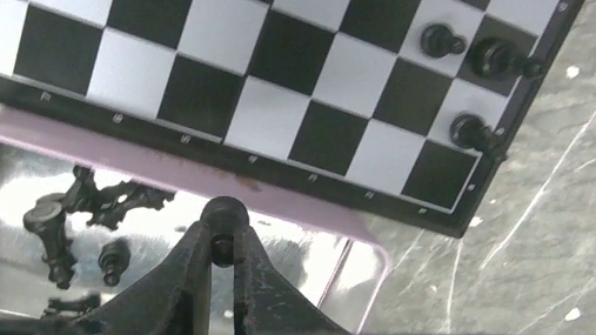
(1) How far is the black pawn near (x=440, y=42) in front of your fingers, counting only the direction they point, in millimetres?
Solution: Approx. 112 millimetres
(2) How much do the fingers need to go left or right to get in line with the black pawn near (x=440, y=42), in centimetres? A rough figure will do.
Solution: Right: 9 centimetres
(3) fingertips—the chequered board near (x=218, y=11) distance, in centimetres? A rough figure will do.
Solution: Approx. 11 centimetres
